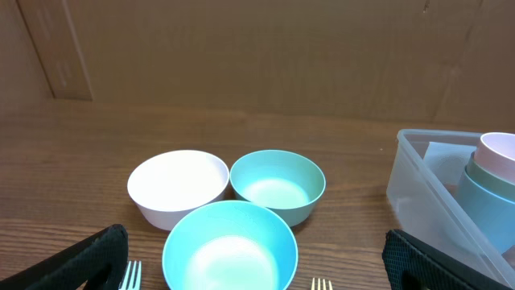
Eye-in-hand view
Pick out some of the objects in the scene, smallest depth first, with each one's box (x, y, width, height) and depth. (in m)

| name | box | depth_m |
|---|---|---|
| pink cup | [474, 132, 41, 51] | 0.245 |
| blue cup | [455, 169, 60, 85] | 0.256 |
| clear plastic bin | [387, 130, 128, 158] | 0.271 |
| light blue bowl | [163, 201, 135, 89] | 0.283 |
| mint green bowl | [230, 150, 96, 76] | 0.381 |
| brown cardboard panel | [64, 0, 416, 121] | 0.545 |
| brown cardboard panel | [19, 0, 73, 100] | 0.551 |
| brown cardboard panel | [435, 0, 80, 125] | 0.562 |

